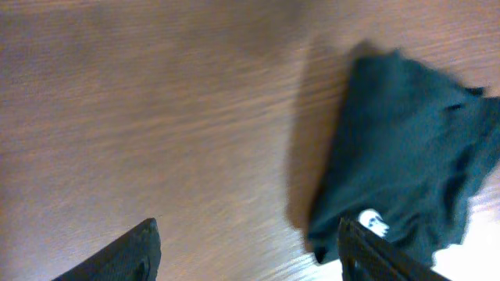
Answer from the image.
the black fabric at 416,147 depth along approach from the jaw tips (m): 0.122
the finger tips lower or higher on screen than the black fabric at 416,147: lower
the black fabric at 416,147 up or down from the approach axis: down
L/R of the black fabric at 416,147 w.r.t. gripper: right
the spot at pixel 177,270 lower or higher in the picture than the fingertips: lower
